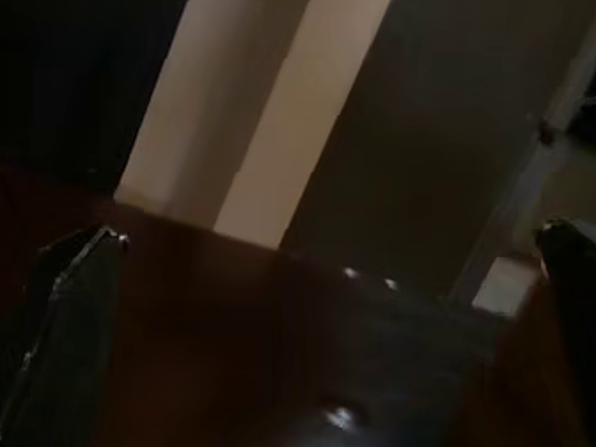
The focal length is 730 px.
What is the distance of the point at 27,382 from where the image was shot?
0.08 m

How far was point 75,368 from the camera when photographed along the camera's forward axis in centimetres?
8.9

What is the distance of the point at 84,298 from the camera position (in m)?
0.10

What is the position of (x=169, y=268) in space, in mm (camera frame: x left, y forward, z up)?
(121, 681, -41)

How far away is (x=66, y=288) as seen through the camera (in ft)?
0.30

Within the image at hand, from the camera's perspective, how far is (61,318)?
0.293 feet

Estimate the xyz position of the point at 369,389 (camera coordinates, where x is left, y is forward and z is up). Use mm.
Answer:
(-61, 650, -142)

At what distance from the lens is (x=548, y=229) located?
0.374ft

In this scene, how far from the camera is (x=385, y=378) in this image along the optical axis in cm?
67.7

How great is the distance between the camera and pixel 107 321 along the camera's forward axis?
0.11 m

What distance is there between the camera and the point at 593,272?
0.320 feet
